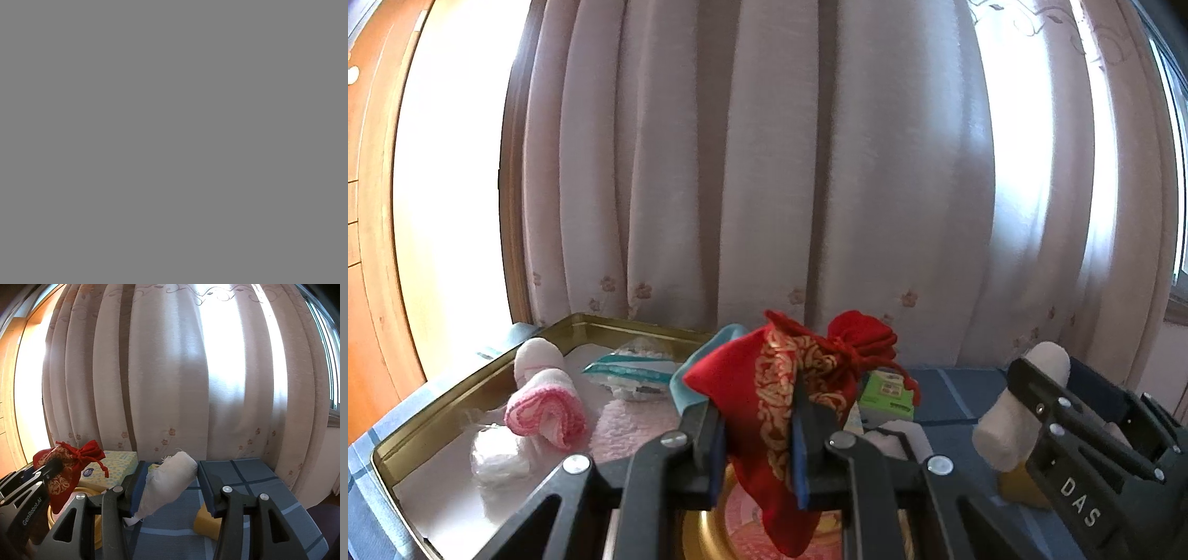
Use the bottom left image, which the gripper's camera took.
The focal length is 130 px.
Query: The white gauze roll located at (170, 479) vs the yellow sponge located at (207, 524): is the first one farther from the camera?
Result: nope
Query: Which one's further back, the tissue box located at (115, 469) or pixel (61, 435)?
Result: pixel (61, 435)
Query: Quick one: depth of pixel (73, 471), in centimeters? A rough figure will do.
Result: 12 centimeters
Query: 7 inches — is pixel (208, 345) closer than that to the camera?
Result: nope
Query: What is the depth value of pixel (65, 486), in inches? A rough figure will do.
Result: 4 inches
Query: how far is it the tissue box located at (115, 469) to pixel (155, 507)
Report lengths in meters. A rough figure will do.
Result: 0.15 meters
